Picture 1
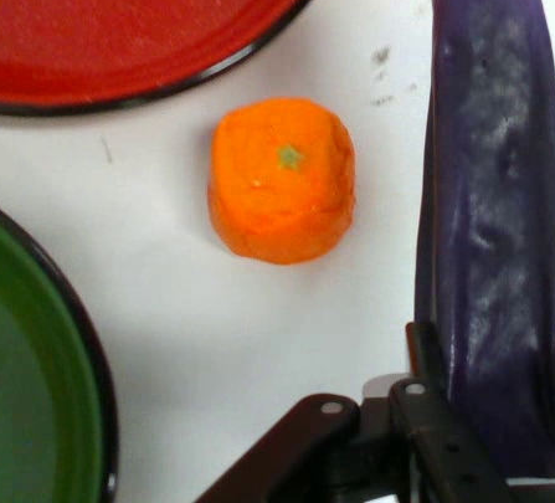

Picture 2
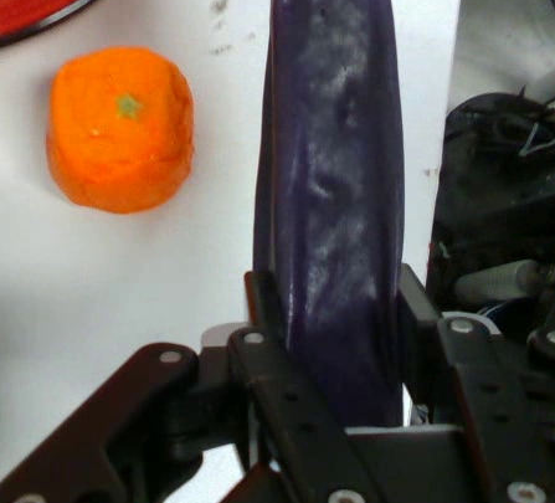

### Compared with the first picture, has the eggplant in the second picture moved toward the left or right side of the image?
Left

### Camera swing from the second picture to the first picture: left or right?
Left

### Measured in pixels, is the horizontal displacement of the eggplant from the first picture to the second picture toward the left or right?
Left

